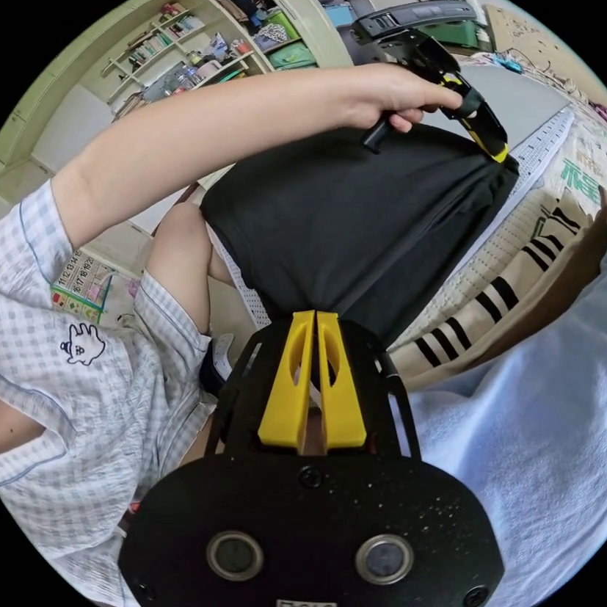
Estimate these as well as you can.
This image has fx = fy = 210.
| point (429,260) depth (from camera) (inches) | 10.3 |
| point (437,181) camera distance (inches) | 10.4 |
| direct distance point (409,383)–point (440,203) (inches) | 10.4 |
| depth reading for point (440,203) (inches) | 9.9 |
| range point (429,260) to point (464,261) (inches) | 2.6 |
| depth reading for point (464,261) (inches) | 10.0 |
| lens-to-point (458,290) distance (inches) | 10.1 |
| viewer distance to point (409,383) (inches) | 9.0 |
